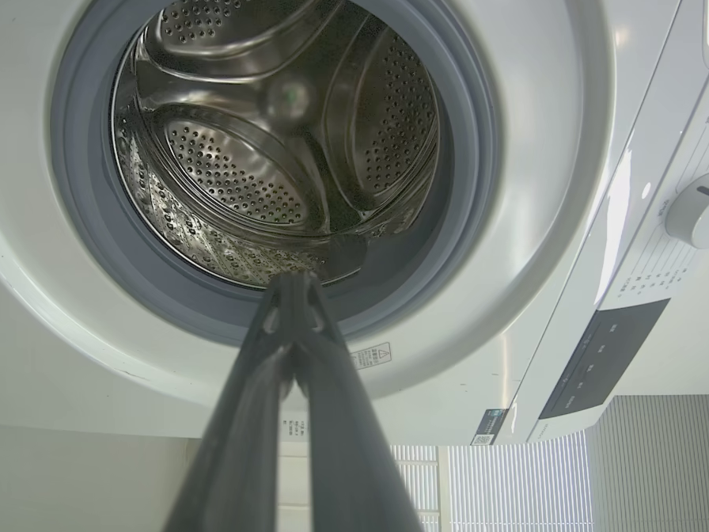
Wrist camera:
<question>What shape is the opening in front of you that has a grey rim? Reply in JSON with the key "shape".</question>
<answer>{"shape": "round"}</answer>
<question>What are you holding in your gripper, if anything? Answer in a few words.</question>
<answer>Nothing visible</answer>
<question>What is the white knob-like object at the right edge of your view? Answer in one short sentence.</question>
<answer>It is the control dial of a washing machine.</answer>
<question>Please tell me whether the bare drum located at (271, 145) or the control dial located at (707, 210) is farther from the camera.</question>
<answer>bare drum</answer>
